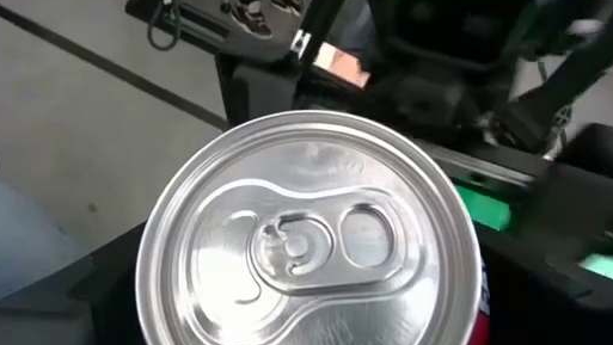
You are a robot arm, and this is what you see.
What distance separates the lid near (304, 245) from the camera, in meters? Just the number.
0.072

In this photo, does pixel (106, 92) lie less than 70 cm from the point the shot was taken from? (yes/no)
no

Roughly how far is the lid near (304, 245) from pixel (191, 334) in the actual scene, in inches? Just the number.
1.0

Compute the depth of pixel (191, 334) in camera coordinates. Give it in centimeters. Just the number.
6.4

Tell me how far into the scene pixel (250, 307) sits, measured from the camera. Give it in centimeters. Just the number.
6.7

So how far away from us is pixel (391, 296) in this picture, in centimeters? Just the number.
6.9

